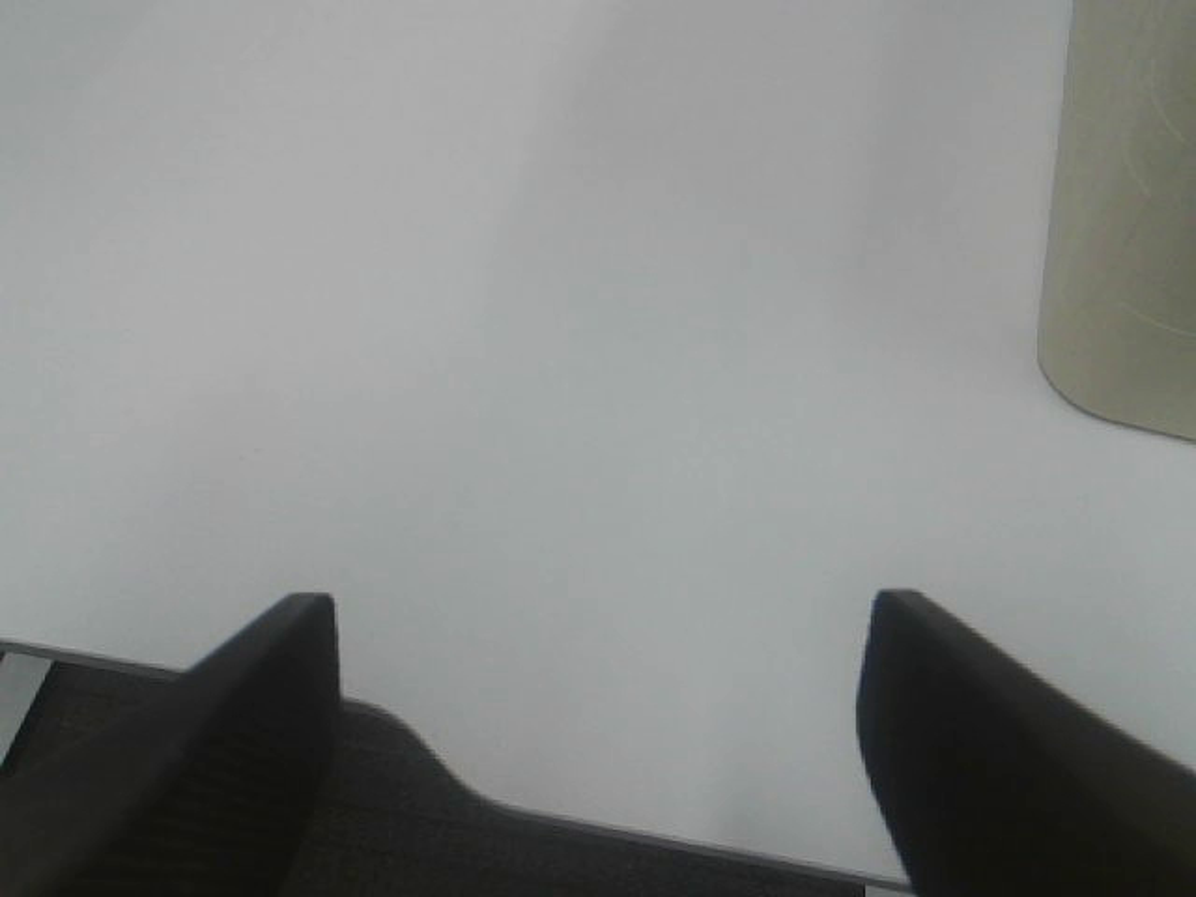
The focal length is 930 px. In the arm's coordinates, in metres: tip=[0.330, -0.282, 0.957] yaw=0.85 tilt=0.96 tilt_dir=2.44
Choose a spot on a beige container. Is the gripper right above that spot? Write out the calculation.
Beige container: pixel (1129, 208)
Spot straight below the gripper: below the image
Offset right in the image ≈ 0.183 m
Offset up in the image ≈ 0.198 m
Image right, in the arm's axes = (cos(yaw), sin(yaw)) = (cos(0.85), sin(0.85)) = (0.660, 0.751)
Image up, in the arm's axes = (-sin(yaw), cos(yaw)) = (-0.751, 0.660)
Move = offset right · image right + offset up · image up = 0.183 · (0.660, 0.751) + 0.198 · (-0.751, 0.660) = (-0.028, 0.268) m
New position = tip + move = (0.330, -0.282) + (-0.028, 0.268) = (0.302, -0.014) m
Distance to move = √((-0.028)² + 0.268²) = 0.269 m
Lined up (within 0.02 m)? 0.269 ≥ 0.02, so no
